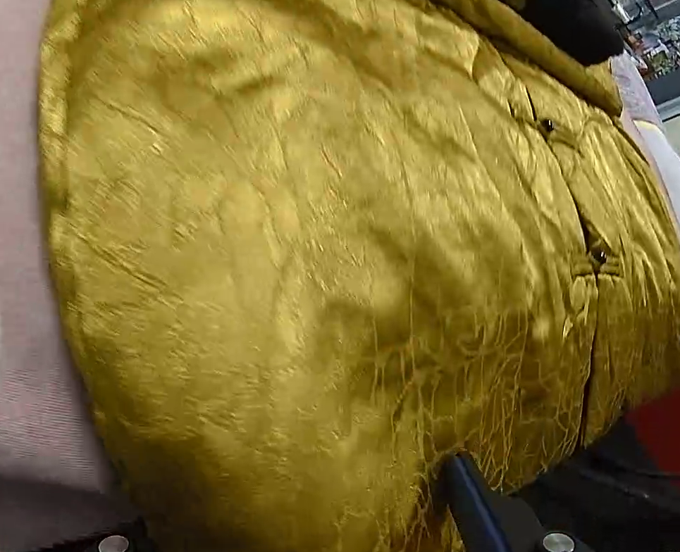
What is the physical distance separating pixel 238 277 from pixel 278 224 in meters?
0.017

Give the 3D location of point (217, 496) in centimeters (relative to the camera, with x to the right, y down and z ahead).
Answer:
(-2.5, 4.4, 7.8)

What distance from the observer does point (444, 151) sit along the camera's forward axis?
148mm

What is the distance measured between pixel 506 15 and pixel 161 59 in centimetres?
23.9

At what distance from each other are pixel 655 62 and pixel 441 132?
509.6 centimetres

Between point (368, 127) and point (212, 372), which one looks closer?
point (212, 372)

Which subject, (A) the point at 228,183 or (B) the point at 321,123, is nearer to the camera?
(A) the point at 228,183

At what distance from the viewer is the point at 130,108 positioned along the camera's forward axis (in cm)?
8.9

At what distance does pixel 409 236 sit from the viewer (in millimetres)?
122

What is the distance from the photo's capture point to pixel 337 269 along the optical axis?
10.5 centimetres

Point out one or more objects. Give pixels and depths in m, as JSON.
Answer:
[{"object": "mustard-gold coat", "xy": [329, 210], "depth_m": 0.110}, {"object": "snap placket", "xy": [576, 205], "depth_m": 0.209}]

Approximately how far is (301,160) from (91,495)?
0.095m

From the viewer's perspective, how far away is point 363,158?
0.404 ft

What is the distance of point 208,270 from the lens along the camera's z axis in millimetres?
88

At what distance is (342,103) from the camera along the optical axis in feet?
0.417

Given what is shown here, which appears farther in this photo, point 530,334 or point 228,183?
point 530,334

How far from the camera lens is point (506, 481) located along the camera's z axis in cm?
14.9

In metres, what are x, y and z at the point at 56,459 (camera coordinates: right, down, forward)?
(-0.059, 0.035, 0.069)
